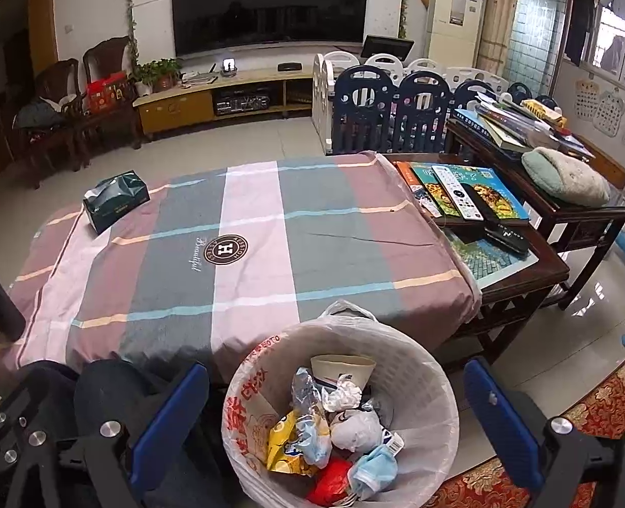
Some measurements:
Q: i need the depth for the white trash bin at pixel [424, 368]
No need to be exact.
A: 0.37 meters.
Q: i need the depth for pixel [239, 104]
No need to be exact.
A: 2.30 meters.
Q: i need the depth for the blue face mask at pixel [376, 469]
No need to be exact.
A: 0.32 meters.
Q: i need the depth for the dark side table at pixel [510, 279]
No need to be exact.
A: 0.50 meters.
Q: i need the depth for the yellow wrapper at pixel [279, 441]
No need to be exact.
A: 0.36 meters.
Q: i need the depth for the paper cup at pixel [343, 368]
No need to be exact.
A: 0.43 meters.
